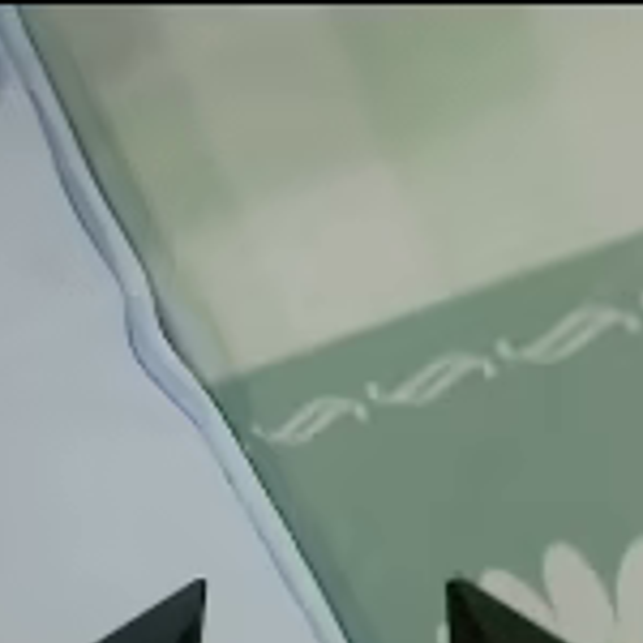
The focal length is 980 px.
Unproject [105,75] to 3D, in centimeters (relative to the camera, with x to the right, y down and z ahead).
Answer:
(-6.0, -6.8, 28.0)

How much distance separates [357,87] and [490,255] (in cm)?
5.6

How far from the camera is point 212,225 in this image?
281 mm

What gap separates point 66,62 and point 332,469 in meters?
0.138

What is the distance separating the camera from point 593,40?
244 mm

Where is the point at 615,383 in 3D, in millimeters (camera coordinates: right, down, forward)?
(78, 17, 262)

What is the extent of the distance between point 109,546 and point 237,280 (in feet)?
0.333

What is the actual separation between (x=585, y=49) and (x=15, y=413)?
199 millimetres

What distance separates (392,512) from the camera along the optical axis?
28.9 centimetres

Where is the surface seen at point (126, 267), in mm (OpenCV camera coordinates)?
(-57, -16, 292)

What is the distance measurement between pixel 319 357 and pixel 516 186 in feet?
0.237

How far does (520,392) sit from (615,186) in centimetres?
5.9

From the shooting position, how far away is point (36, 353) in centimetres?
30.6

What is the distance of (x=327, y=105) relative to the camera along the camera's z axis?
265 mm

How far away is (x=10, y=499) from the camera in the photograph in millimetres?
321

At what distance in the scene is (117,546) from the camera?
0.314 metres

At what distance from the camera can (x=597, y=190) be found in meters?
0.252

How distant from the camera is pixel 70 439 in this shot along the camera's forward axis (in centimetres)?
30.8
